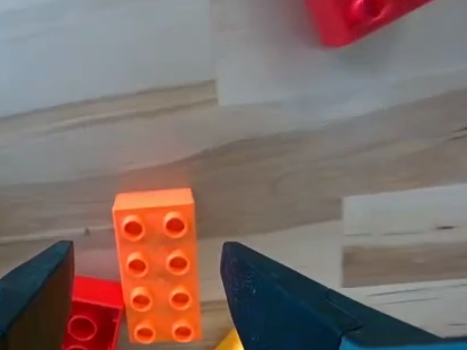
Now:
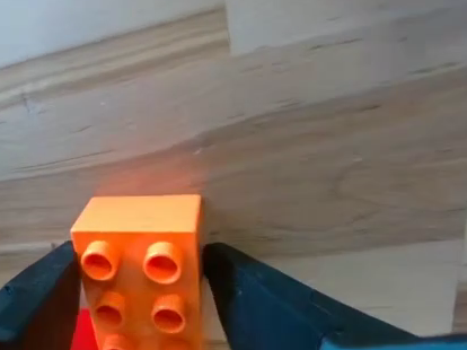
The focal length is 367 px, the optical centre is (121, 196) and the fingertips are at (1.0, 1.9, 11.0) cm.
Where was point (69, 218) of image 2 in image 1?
[100, 209]
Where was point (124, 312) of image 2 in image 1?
[148, 263]
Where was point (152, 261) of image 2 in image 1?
[168, 224]
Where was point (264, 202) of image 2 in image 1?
[230, 196]
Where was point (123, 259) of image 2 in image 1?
[149, 226]
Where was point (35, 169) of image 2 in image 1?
[83, 173]
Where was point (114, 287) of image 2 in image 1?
[142, 245]
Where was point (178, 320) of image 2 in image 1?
[185, 264]
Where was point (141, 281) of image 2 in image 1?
[159, 241]
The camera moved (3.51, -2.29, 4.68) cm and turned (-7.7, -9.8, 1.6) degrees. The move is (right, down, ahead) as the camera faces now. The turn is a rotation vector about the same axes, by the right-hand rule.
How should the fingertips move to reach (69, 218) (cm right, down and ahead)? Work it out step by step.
Match in image 1: (100, 209)
Lens distortion: small
Without the rotation = (100, 209) rotated by (7.7, 9.8, -1.6) degrees = (163, 159)
Parallax in x = 163 - 69 = 94 px
Pixels from centre = 163 - 121 = 42 px
Depth = (focal length · move right - pixels from centre · move ahead) / parallax = (367 · 3.51 - 42 · 4.68) / 94 = (1288.17 - 196.56) / 94 = 1091.61 / 94 = 11.6 cm
Right of the camera = (x - centre x) · depth / focal length = (69 - 121) · 11.6 / 367 = -1.6 cm
Down from the camera = (y - centre y) · depth / focal length = (218 - 196) · 11.6 / 367 = 0.7 cm
Offset = (right, down, depth) - fingertips = (-1.6, 0.7, 11.6) - (1.0, 1.9, 11.0) = (-2.6, -1.2, 0.6) cm
Between the fingers? maybe
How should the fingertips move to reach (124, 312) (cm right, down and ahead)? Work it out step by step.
Match in image 1: (148, 263)
Lens distortion: small
Without the rotation = (148, 263) rotated by (7.7, 9.8, -1.6) degrees = (213, 212)
Parallax in y = 212 - 312 = -100 px
Pixels from centre = 212 - 196 = 16 px
Depth = (focal length · move down - pixels from centre · move ahead) / parallax = (367 · (-2.29) - 16 · 4.68) / (-100) = (-840.43 - 74.88) / (-100) = -915.31 / (-100) = 9.2 cm
Right of the camera = (x - centre x) · depth / focal length = (124 - 121) · 9.2 / 367 = 0.1 cm
Down from the camera = (y - centre y) · depth / focal length = (312 - 196) · 9.2 / 367 = 2.9 cm
Offset = (right, down, depth) - fingertips = (0.1, 2.9, 9.2) - (1.0, 1.9, 11.0) = (-0.9, 1.0, -1.8) cm
Between the fingers? yes
